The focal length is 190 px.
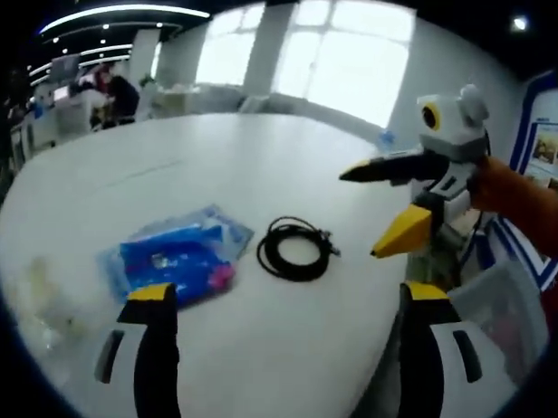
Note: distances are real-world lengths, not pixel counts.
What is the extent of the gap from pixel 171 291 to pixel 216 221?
20.1 centimetres

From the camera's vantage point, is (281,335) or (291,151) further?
(291,151)

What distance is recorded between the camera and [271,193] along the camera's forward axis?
0.419 m

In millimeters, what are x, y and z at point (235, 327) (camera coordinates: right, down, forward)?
(-48, 128, 175)

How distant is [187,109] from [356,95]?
255.6 cm

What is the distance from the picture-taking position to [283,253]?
0.933 feet

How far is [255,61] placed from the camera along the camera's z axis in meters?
2.405

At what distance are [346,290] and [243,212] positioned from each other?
217 millimetres

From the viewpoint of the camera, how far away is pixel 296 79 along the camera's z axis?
2.251 meters

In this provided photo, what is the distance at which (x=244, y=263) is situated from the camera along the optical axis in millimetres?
252

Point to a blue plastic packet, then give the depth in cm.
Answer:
(176,255), 19.5 cm

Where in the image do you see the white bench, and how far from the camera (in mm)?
(262, 174), 484 mm

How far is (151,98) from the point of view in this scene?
1.803m

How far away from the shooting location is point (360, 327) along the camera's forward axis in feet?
0.638

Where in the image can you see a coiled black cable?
[297, 248]

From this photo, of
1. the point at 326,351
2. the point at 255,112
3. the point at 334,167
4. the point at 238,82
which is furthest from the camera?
the point at 238,82

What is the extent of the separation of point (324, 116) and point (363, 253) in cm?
234.1

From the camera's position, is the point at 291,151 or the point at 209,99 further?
the point at 209,99

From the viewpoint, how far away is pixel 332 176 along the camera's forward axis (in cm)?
58.8

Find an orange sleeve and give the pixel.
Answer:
[519, 205]

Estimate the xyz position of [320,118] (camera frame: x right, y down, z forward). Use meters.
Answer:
(0.529, -1.173, 2.275)
